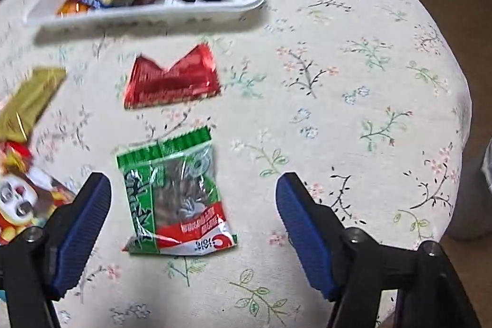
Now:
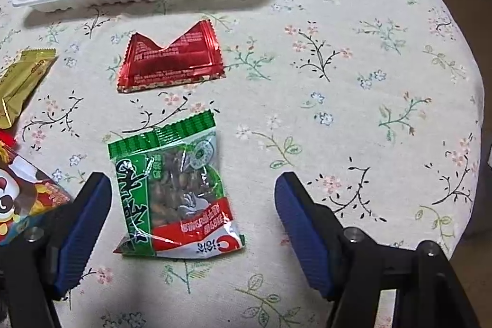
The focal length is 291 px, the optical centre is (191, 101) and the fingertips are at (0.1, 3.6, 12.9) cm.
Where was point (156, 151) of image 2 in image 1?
[159, 162]
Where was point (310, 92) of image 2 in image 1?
[297, 108]
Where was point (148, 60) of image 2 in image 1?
[152, 80]
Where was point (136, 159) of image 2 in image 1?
[141, 168]
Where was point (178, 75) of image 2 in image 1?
[179, 94]
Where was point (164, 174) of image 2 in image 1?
[167, 182]
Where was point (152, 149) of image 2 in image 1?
[156, 160]
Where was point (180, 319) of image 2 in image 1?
[181, 310]
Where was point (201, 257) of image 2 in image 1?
[198, 253]
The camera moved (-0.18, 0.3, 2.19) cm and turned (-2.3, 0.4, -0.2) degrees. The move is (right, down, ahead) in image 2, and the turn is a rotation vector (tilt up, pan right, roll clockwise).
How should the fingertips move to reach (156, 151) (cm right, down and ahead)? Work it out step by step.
Same point in image 1: (159, 162)
Lens distortion: small
With the camera's turn undone = (159, 162) rotated by (2.3, -0.4, 0.2) degrees = (157, 150)
Disparity in x = 157 - 156 = 1 px, too small to triangulate
Depth by eye ≈ 15.2 cm
Right of the camera = (x - centre x) * depth / focal length = (156 - 191) * 15.2 / 291 = -1.8 cm
Down from the camera = (y - centre y) * depth / focal length = (151 - 101) * 15.2 / 291 = 2.6 cm
From the fingertips = (right, down, depth) - fingertips = (-1.8, 2.6, 15.2) - (0.1, 3.6, 12.9) = (-1.9, -1.0, 2.3) cm
Between the fingers? no
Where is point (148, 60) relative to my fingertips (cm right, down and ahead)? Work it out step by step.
Same point in image 1: (152, 80)
Lens distortion: small
With the camera's turn undone = (152, 80) rotated by (2.3, -0.4, 0.2) degrees = (150, 68)
Disparity in y = 68 - 60 = 8 px, too small to triangulate
Depth by eye ≈ 18.9 cm
Right of the camera = (x - centre x) * depth / focal length = (148 - 191) * 18.9 / 291 = -2.8 cm
Down from the camera = (y - centre y) * depth / focal length = (60 - 101) * 18.9 / 291 = -2.7 cm
From the fingertips = (right, down, depth) - fingertips = (-2.8, -2.7, 18.9) - (0.1, 3.6, 12.9) = (-2.9, -6.3, 6.0) cm
Between the fingers? no
